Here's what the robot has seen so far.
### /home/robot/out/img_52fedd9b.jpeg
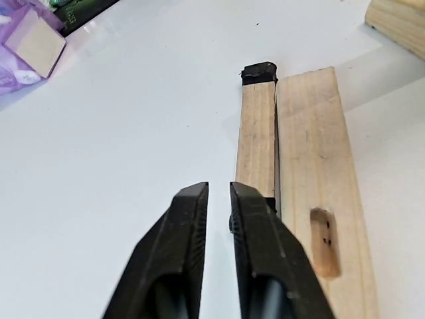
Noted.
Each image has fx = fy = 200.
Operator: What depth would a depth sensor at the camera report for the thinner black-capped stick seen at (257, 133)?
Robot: About 5.6 inches.
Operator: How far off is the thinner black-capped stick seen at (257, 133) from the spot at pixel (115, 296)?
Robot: I'd say 4.8 inches.
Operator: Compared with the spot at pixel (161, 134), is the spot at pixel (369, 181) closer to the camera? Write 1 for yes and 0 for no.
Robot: 1
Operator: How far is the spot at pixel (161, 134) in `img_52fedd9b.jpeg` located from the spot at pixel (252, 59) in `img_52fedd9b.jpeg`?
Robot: They're about 4.4 inches apart.
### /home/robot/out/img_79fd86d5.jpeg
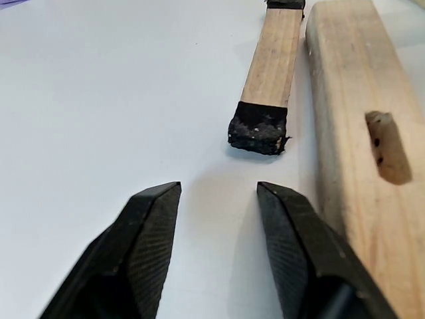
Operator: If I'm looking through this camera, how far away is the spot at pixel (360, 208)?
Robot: Roughly 2.9 inches from the viewpoint.
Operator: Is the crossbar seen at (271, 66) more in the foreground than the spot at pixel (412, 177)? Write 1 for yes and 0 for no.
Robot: 0
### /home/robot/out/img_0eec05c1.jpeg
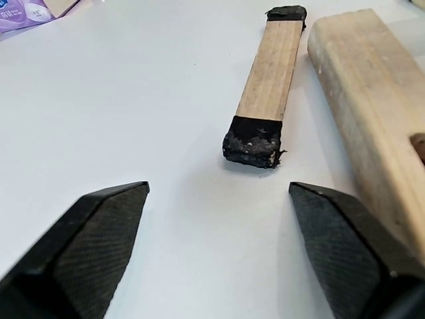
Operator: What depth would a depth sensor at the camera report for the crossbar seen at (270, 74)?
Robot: 4.9 inches from the camera.
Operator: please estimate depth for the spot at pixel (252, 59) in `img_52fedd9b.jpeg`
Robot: About 7.6 inches from the camera.
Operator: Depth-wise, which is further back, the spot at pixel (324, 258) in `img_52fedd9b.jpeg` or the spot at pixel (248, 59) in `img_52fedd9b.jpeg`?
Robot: That would be the spot at pixel (248, 59) in `img_52fedd9b.jpeg`.
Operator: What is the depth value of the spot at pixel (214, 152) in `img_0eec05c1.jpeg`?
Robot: Its depth is about 4.5 inches.
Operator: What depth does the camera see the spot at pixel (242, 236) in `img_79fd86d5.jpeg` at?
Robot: Around 3.8 inches.
